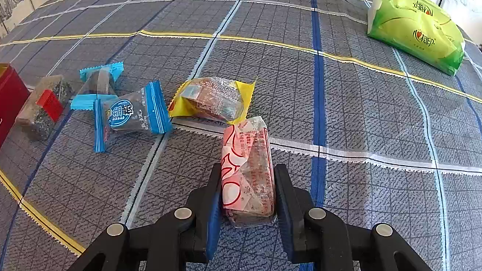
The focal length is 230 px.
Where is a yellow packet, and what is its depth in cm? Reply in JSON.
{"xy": [212, 99], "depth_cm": 14.0}
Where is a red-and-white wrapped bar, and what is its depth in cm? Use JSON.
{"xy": [247, 169], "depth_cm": 10.0}
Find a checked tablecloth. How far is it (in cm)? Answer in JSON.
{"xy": [357, 103], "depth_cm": 16.7}
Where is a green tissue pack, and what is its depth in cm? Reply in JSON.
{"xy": [415, 29], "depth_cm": 19.2}
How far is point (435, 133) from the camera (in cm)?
14.7
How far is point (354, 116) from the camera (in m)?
0.158
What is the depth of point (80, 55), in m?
0.218
